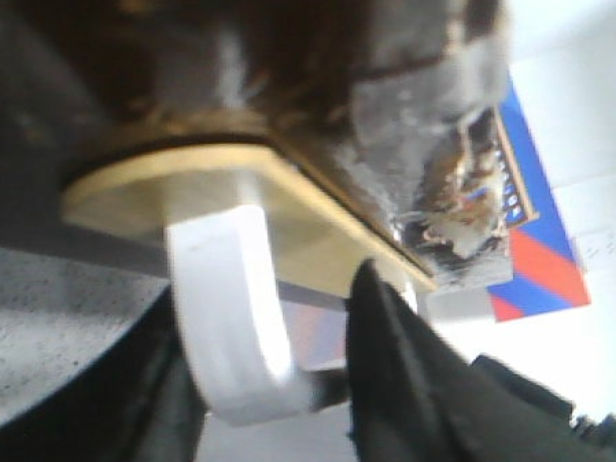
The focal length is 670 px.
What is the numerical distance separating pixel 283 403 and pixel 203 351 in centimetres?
1.3

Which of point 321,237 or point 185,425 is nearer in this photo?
point 185,425

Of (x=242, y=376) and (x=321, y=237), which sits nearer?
(x=242, y=376)

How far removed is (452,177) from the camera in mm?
123

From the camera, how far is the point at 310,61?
2.76 inches

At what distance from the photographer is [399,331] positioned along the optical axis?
0.10 metres

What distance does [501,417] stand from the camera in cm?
8.1

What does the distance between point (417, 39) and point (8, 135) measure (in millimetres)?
46

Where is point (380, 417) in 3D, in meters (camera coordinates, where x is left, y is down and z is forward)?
(-0.010, 0.026, 0.099)

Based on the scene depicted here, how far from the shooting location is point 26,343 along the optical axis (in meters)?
0.28

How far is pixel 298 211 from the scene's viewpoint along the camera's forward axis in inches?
4.06

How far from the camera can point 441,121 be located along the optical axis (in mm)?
95

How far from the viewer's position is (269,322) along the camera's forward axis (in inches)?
3.60

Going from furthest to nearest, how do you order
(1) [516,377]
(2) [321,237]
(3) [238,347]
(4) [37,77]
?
1. (1) [516,377]
2. (2) [321,237]
3. (3) [238,347]
4. (4) [37,77]

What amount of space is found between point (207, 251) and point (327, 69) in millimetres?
32

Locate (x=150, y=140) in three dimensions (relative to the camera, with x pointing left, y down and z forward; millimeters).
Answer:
(19, -11, 79)

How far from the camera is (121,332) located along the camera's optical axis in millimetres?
351

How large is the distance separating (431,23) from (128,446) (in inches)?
2.15

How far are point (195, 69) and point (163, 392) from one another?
0.04 metres

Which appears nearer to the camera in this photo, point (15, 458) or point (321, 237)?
point (15, 458)

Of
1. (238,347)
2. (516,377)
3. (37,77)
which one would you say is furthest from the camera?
(516,377)

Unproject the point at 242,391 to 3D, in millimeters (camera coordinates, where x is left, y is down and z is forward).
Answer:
(9, 21, 91)

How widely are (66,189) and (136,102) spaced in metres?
0.02
